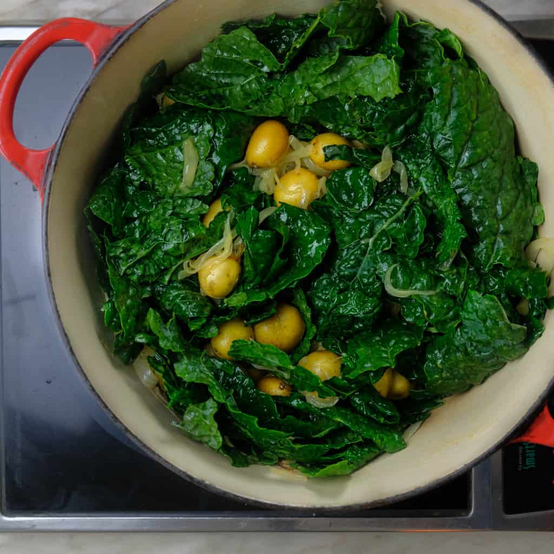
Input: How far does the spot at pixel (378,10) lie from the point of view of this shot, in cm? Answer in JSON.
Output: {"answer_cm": 53.0}
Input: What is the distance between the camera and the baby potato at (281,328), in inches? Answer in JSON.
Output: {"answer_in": 21.8}
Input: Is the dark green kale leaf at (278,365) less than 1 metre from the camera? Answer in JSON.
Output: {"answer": true}
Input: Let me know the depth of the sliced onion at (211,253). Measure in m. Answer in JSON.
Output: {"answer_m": 0.553}
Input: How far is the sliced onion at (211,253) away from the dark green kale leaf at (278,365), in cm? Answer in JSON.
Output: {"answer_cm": 7.9}
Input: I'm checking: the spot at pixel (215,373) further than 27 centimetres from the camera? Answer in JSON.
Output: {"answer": true}
